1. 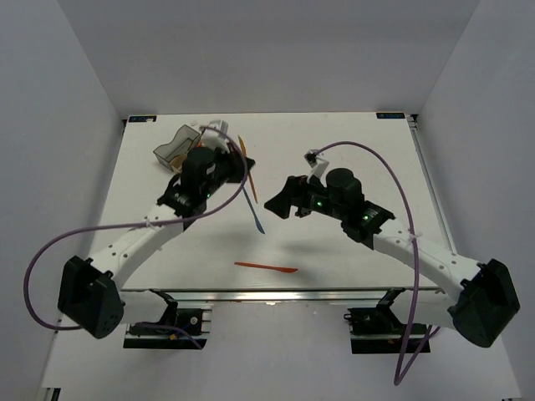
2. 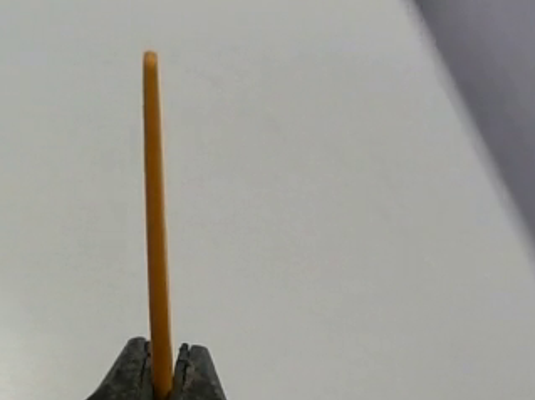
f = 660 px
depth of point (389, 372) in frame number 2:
52.2 centimetres
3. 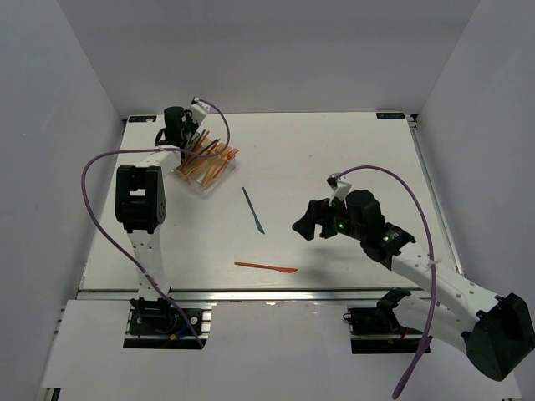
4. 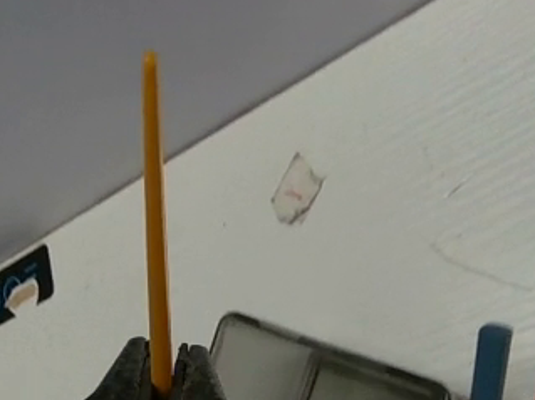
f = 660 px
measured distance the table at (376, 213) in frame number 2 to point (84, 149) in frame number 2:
26.9 centimetres
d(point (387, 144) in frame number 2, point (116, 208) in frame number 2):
30.1 centimetres
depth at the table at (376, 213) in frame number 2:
59.9 centimetres
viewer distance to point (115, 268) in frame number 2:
42.7 centimetres
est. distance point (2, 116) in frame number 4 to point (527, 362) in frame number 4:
23.2 centimetres
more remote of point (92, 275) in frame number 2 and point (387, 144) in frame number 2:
point (387, 144) in frame number 2
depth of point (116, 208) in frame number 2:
45.0 centimetres
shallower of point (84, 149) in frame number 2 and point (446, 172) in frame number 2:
point (84, 149) in frame number 2
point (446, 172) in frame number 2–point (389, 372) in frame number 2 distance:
24.5 centimetres
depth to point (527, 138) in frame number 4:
25.6 centimetres
